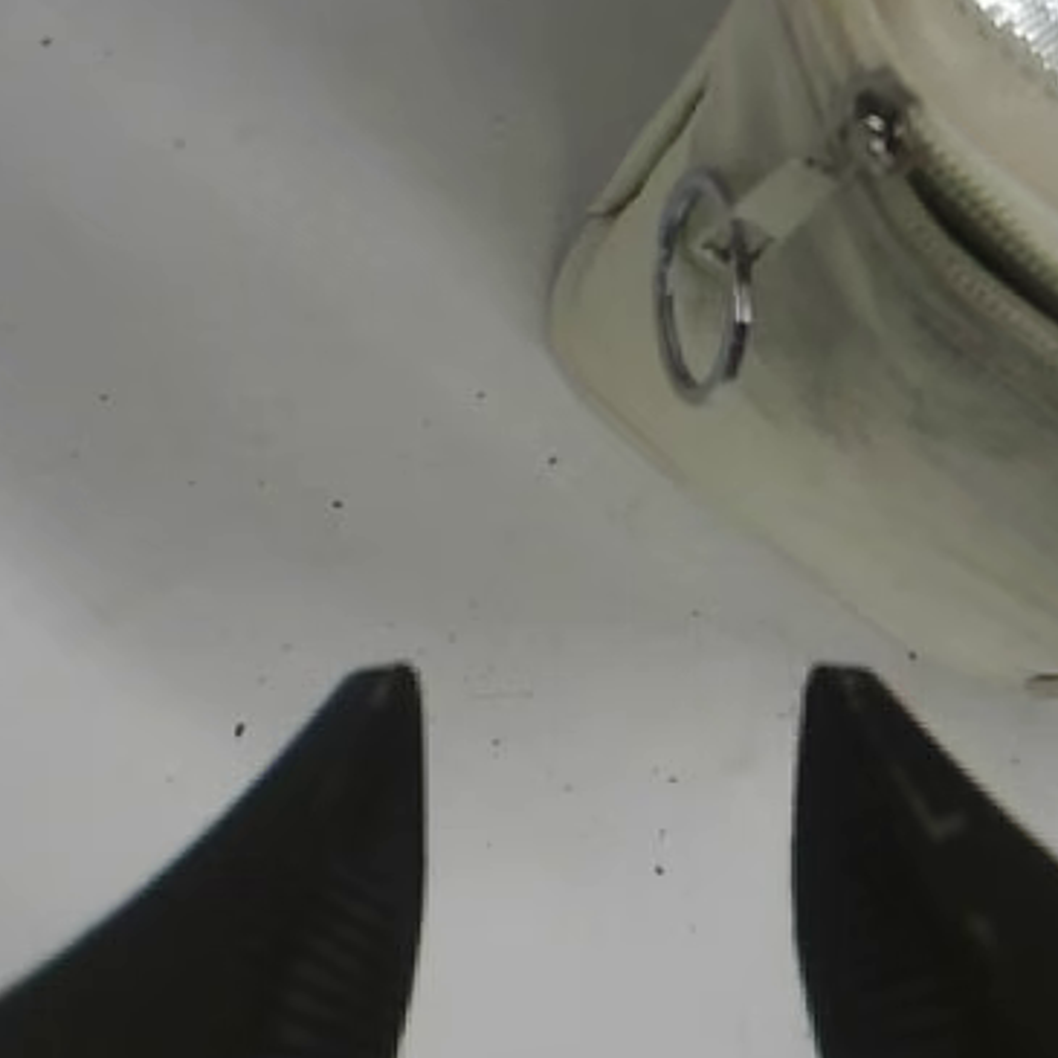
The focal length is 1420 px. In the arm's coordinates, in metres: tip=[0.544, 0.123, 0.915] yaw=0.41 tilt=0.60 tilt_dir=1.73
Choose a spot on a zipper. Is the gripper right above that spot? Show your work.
Zipper: at (1018, 247)
Where the gripper would land: (460, 748)
Offset right in the image ≈ 0.045 m
Offset up in the image ≈ 0.055 m
Image right, in the arm's axes = (cos(yaw), sin(yaw)) = (cos(0.41), sin(0.41)) = (0.917, 0.399)
Image up, in the arm's axes = (-sin(yaw), cos(yaw)) = (-0.399, 0.917)
Move = offset right × image right + offset up × image up = 0.045 × (0.917, 0.399) + 0.055 × (-0.399, 0.917) = (0.019, 0.068) m
New position = tip + move = (0.544, 0.123) + (0.019, 0.068) = (0.563, 0.191) m
Length of the move = √(0.019² + 0.068²) = 0.071 m
Lined up (within 0.02 m)? 0.071 ≥ 0.02, so no
